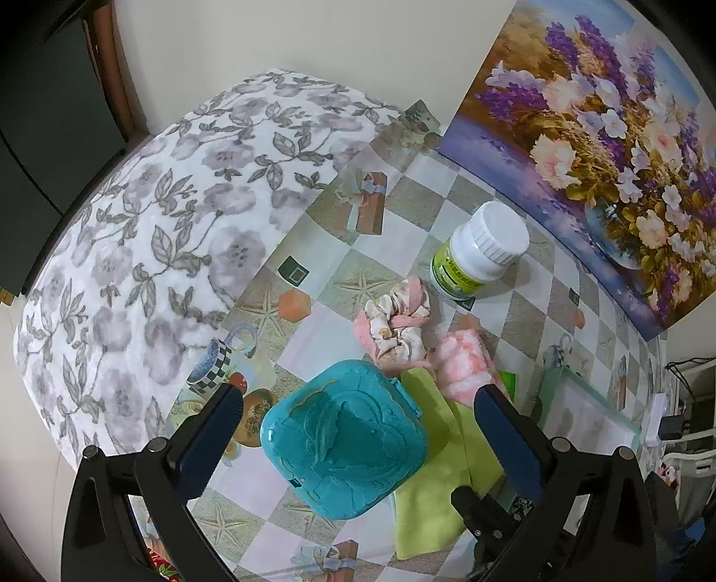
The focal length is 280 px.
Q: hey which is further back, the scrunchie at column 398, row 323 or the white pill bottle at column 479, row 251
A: When the scrunchie at column 398, row 323 and the white pill bottle at column 479, row 251 are compared by camera distance, the farther is the scrunchie.
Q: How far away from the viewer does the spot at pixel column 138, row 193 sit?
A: In camera coordinates, the spot at pixel column 138, row 193 has a depth of 24.7 cm.
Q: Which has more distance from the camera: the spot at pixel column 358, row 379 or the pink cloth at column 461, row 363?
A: From the camera's viewpoint, the farther of the pink cloth at column 461, row 363 and the spot at pixel column 358, row 379 is the pink cloth at column 461, row 363.
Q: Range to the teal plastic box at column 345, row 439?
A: The camera sees the teal plastic box at column 345, row 439 at a depth of 13.1 cm.
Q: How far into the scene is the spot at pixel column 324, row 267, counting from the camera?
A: The range from the camera to the spot at pixel column 324, row 267 is 25.3 cm.
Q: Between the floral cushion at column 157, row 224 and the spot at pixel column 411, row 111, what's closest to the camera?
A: For the floral cushion at column 157, row 224 versus the spot at pixel column 411, row 111, closer to the camera is the floral cushion at column 157, row 224.
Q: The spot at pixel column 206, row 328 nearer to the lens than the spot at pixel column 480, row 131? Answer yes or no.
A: Yes.
